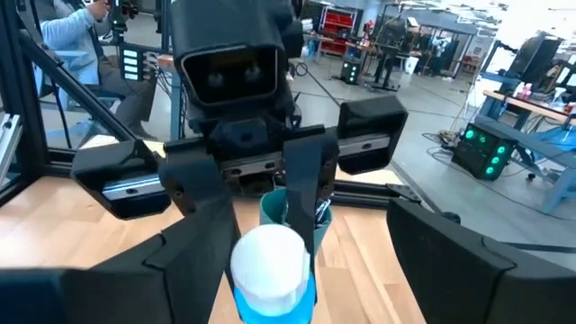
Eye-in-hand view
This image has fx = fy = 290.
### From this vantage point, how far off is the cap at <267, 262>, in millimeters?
Roughly 98 millimeters.

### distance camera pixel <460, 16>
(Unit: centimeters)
Maybe 487 centimeters.

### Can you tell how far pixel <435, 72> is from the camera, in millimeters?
It's about 5403 millimeters away.

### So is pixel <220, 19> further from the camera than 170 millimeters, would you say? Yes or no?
no

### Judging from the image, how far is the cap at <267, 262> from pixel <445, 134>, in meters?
4.36 meters or so.

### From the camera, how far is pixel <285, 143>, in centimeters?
Depth: 15 centimeters.

